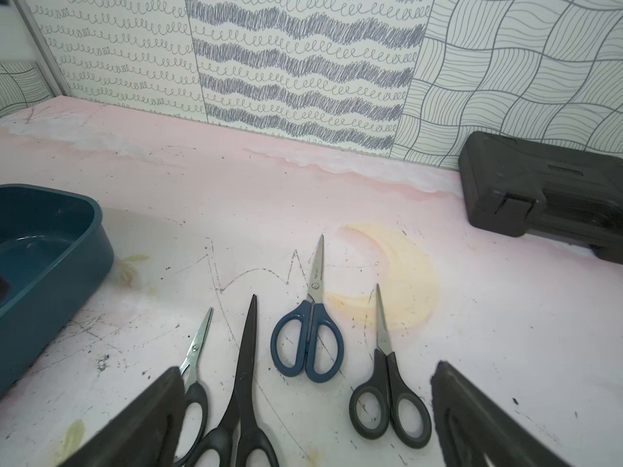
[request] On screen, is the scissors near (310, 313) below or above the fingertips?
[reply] Above.
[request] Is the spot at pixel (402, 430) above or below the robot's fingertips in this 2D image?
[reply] Below.
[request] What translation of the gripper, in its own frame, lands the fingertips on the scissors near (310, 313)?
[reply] Right by 0.3 cm / down by 10.1 cm / forward by 13.8 cm.
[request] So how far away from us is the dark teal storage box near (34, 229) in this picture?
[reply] Around 31.7 cm.
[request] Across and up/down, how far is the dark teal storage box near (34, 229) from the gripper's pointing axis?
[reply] Left by 33.1 cm / down by 5.5 cm.
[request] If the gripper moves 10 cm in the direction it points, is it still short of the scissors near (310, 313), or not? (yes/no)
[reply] Yes.
